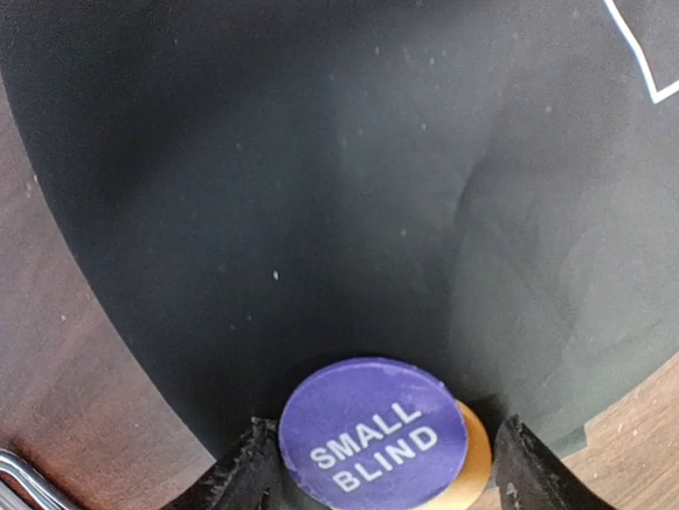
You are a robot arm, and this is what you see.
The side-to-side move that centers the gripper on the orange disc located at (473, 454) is 0.02 m right.
